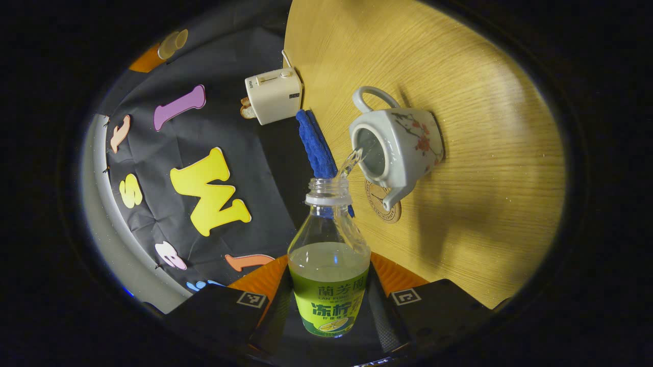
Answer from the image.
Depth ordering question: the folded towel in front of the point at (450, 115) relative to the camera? no
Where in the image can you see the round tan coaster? (386, 215)
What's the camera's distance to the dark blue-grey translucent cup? dark blue-grey translucent cup not found
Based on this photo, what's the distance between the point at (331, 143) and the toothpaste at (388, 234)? can't see any toothpaste
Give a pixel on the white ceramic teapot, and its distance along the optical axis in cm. (400, 145), 7.8 centimeters
